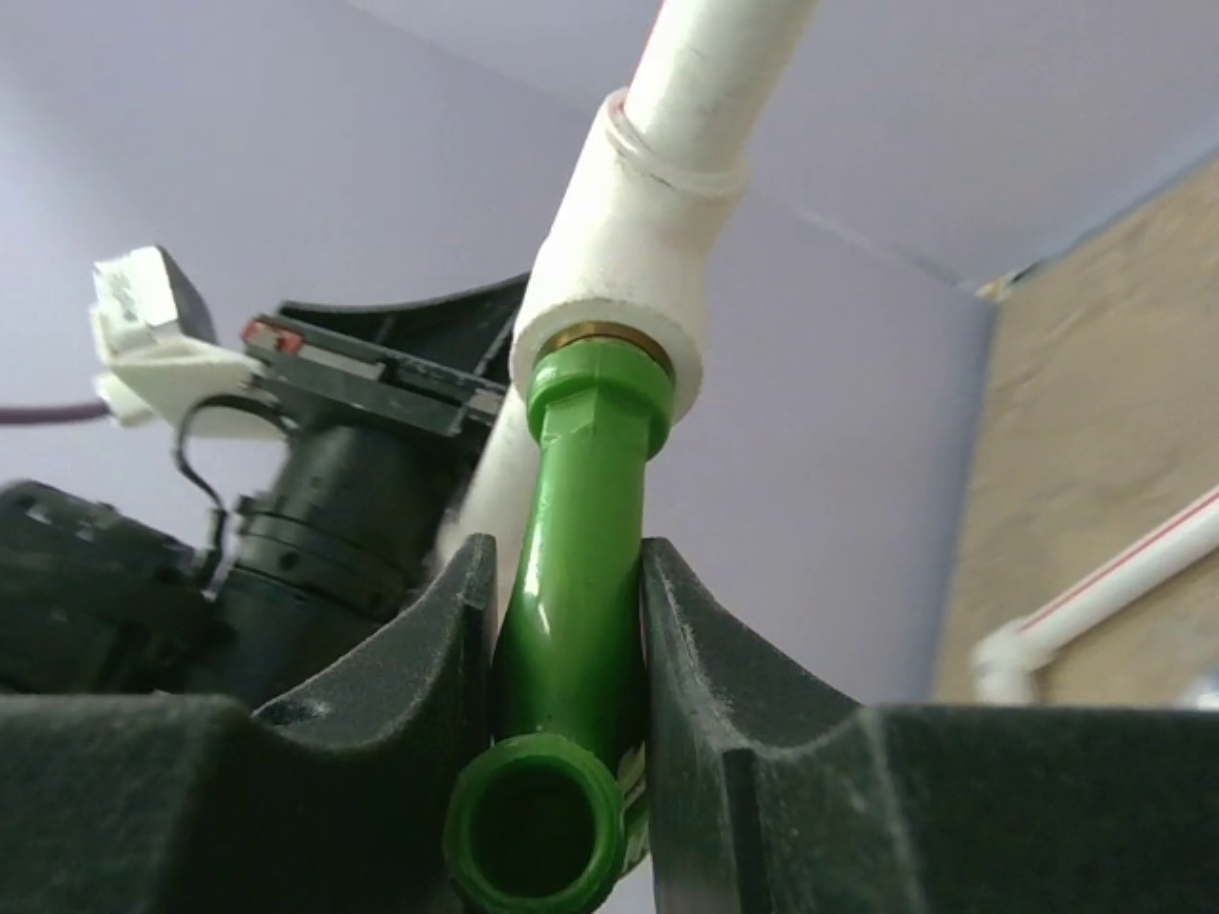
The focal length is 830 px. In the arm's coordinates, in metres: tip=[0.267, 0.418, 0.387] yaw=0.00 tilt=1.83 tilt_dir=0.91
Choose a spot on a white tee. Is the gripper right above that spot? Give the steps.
White tee: at (632, 247)
Going straight down, the gripper lands: right of the picture
Error right in the picture ~ 0.054 m (measured in the arm's xy plane; from this camera angle, the point appears left of the landing spot)
Error up in the picture ~ 0.008 m
Picture right, in the arm's axes = (cos(yaw), sin(yaw)) = (cos(0.00), sin(0.00)) = (1.000, 0.000)
Picture up, in the arm's axes = (-sin(yaw), cos(yaw)) = (0.000, 1.000)
Move = error right * picture right + error up * picture up = 0.054 * (1.000, 0.000) + 0.008 * (0.000, 1.000) = (0.054, 0.008) m
Target = tip + move = (0.267, 0.418) + (0.054, 0.008) = (0.321, 0.426) m
Length of the move = sqrt(0.054**2 + 0.008**2) = 0.055 m
Lined up (within 0.02 m)? 0.055 >= 0.02, so no
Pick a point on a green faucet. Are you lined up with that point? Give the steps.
Green faucet: at (582, 477)
Going straight down, the gripper lands: right of the picture
Error right in the picture ~ 0.016 m (measured in the arm's xy plane; from this camera angle, the point appears left of the landing spot)
Error up in the picture ~ -0.015 m
Picture right, in the arm's axes = (cos(yaw), sin(yaw)) = (cos(0.00), sin(0.00)) = (1.000, 0.000)
Picture up, in the arm's axes = (-sin(yaw), cos(yaw)) = (0.000, 1.000)
Move = error right * picture right + error up * picture up = 0.016 * (1.000, 0.000) + (-0.015) * (0.000, 1.000) = (0.016, -0.015) m
Target = tip + move = (0.267, 0.418) + (0.016, -0.015) = (0.283, 0.403) m
Length of the move = sqrt(0.016**2 + (-0.015)**2) = 0.022 m
Lined up (within 0.02 m)? 0.022 >= 0.02, so no
